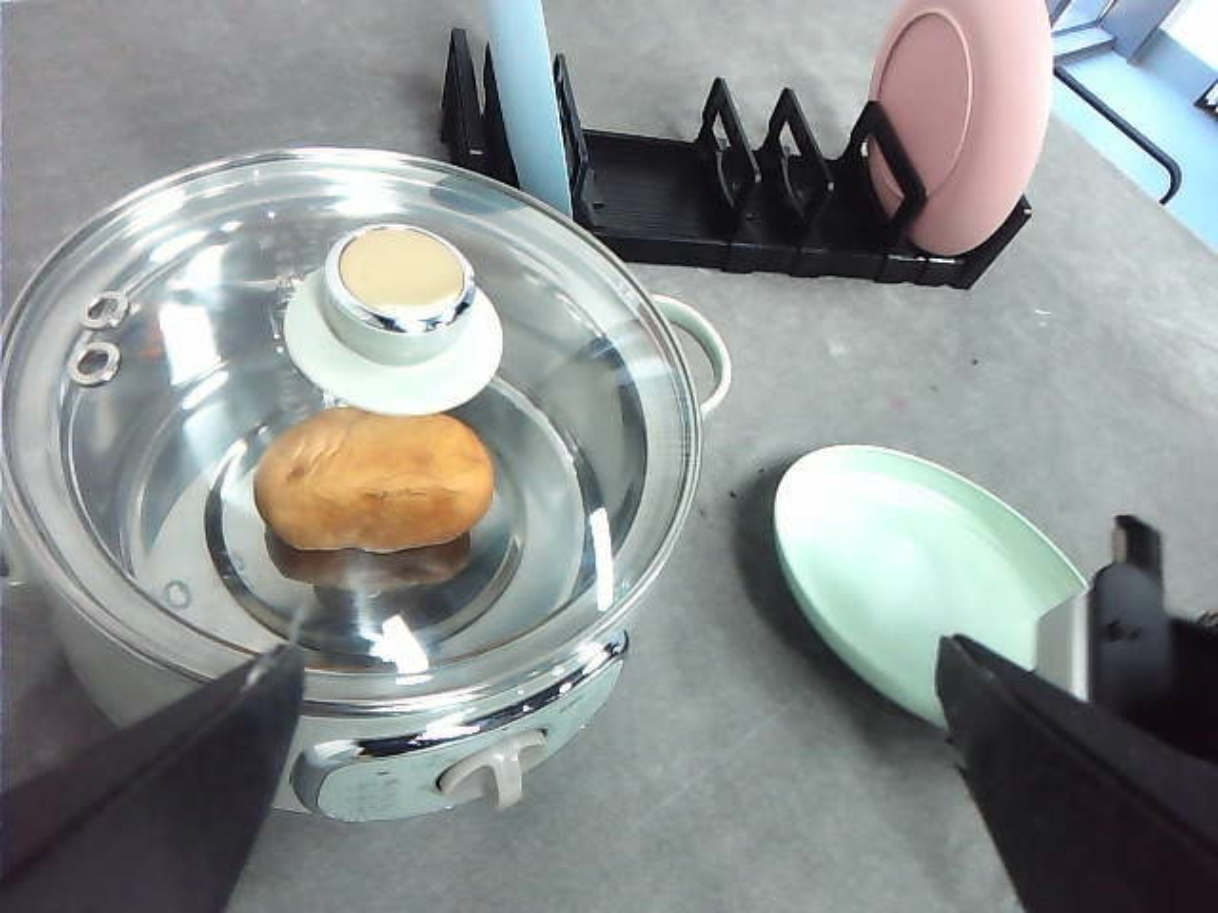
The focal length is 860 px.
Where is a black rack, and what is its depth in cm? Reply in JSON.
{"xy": [712, 200], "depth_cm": 63.9}
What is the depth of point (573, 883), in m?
0.37
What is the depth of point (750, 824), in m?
0.41
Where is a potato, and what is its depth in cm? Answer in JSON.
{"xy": [353, 476], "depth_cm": 33.9}
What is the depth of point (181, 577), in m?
0.36
